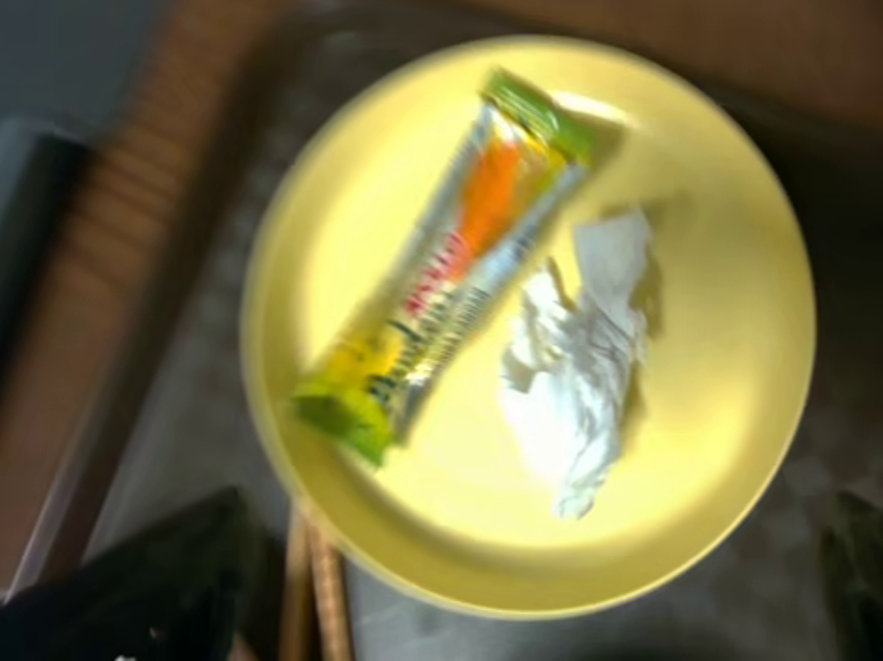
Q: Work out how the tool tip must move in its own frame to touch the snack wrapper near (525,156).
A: Left: 0.2 cm, up: 3.6 cm, forward: 13.8 cm.
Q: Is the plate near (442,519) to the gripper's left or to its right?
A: Left.
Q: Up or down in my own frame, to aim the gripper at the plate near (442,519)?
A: Down.
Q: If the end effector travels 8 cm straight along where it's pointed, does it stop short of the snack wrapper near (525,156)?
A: Yes.
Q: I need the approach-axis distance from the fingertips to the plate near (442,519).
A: 9.0 cm.
